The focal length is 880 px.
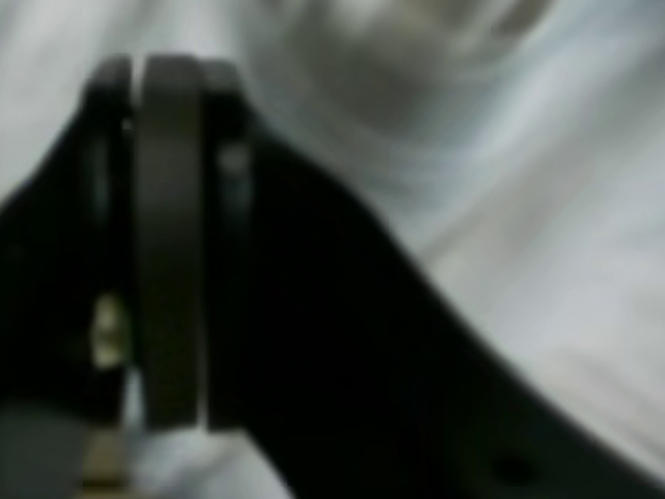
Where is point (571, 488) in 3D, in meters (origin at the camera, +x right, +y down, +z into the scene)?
(0.014, 0.015, 0.060)

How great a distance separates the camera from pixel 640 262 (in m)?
0.187

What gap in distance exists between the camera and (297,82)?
0.211 metres

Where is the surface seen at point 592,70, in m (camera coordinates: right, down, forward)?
(0.053, -0.038, 0.192)

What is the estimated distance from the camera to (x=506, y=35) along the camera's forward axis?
0.195 meters

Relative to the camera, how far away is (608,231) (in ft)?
0.617

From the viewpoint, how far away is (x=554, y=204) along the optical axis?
0.191 metres

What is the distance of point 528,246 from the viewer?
0.630 feet

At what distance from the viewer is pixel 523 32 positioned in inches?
7.64

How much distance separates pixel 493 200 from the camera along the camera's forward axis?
19.7 centimetres

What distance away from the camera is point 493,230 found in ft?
0.643
